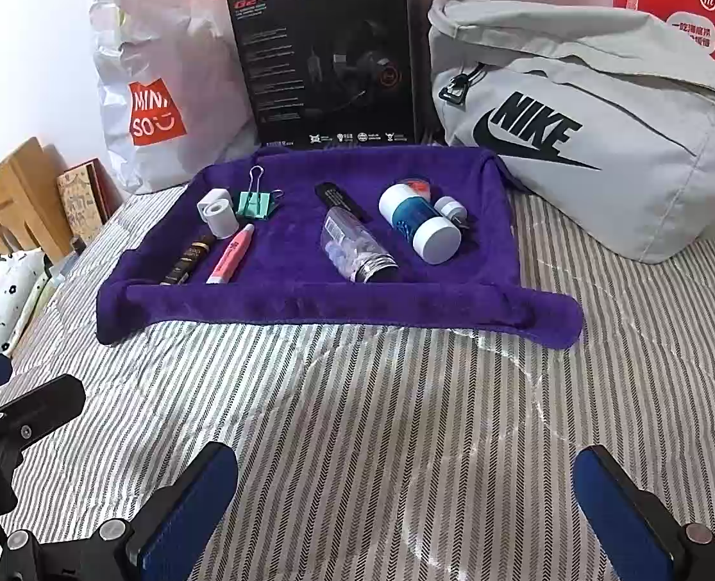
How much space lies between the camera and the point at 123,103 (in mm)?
417

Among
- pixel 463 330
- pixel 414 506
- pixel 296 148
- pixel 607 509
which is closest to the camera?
pixel 607 509

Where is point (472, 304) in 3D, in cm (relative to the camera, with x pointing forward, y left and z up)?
(23.9, -7.1, -0.8)

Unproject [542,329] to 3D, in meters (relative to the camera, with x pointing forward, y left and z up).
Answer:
(0.236, -0.119, -0.024)

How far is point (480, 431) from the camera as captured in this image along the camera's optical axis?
0.694 ft

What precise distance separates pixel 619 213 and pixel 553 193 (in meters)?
0.07

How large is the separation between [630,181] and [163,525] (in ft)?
1.11

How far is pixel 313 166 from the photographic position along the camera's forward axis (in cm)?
41.7

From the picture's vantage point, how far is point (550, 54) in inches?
11.75

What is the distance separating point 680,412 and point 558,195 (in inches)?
8.44

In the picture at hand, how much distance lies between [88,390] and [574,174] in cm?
46.1

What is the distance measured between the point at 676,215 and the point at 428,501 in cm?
27.9

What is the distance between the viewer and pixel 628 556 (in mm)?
54

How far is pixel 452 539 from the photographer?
169mm

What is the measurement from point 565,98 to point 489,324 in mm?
211

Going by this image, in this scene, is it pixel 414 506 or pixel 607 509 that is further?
pixel 414 506

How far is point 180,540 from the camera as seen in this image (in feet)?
0.23

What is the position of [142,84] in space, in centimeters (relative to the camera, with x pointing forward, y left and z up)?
(36.3, 25.4, 24.2)

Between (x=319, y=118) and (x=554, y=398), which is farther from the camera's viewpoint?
(x=319, y=118)

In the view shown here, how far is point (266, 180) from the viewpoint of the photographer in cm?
43.1

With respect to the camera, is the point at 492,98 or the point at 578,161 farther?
the point at 492,98

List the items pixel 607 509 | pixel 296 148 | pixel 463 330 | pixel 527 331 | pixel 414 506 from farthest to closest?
pixel 296 148
pixel 463 330
pixel 527 331
pixel 414 506
pixel 607 509

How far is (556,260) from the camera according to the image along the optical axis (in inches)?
11.84
